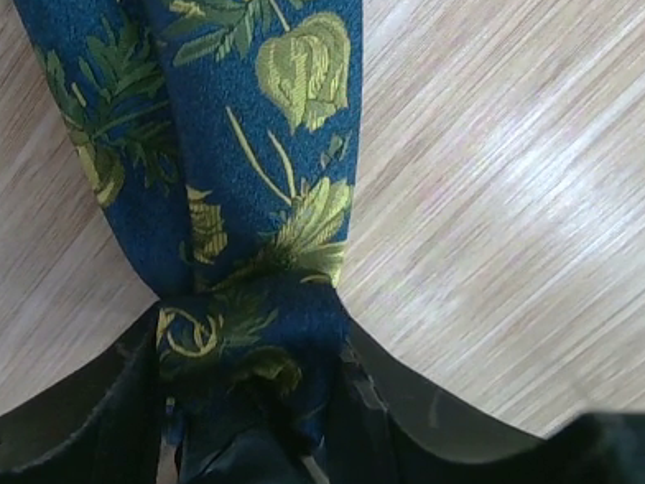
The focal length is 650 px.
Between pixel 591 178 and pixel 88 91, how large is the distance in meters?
0.121

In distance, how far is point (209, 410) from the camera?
11.9cm

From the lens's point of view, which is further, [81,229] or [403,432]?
[81,229]

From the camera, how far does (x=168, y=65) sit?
9.8 centimetres

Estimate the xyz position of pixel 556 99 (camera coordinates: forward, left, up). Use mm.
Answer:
(145, -51, 31)

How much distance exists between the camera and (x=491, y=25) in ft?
0.419

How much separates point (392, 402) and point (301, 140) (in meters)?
0.048

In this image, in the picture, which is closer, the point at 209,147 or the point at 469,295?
the point at 209,147

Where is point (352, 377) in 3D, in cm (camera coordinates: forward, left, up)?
(9.2, -0.4, -1.9)

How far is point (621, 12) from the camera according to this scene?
0.135m

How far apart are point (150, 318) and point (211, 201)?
0.026m

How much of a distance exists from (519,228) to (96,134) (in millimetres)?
107

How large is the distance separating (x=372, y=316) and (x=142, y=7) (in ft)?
0.335

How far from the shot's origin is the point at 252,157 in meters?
0.108

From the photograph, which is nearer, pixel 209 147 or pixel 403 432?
pixel 403 432

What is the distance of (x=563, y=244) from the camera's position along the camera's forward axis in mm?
177

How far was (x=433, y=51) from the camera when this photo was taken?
12.7cm

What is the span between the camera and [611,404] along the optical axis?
24.0 cm

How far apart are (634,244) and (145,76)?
0.143m

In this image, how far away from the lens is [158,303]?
0.410 ft

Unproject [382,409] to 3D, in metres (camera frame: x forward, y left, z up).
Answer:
(0.081, -0.007, -0.020)

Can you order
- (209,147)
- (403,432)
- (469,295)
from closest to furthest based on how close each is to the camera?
1. (403,432)
2. (209,147)
3. (469,295)

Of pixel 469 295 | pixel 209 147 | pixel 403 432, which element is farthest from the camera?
pixel 469 295
